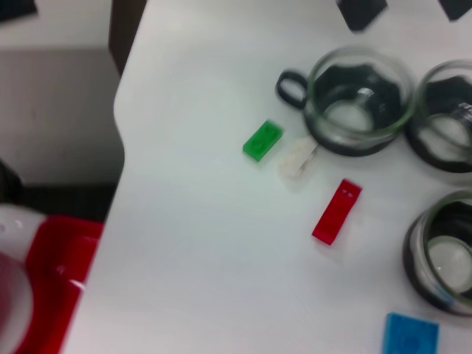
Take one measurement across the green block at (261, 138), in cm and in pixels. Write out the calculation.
Actual span ~ 1.8 cm
Edge pixels: (255, 133), (271, 148)
Span in pixels = sqrt((271 - 255)**2 + (148 - 133)**2) = 22 px
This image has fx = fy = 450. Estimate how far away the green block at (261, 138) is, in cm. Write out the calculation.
Distance = focal length * actual span / span in pixels = 450 * 1.8 / 22 = 36.8 cm
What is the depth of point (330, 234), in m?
0.319
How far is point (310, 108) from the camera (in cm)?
32.5
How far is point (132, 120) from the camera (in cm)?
36.9
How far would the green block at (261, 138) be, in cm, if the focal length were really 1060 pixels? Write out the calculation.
Distance = focal length * actual span / span in pixels = 1060 * 1.8 / 22 = 86.7 cm
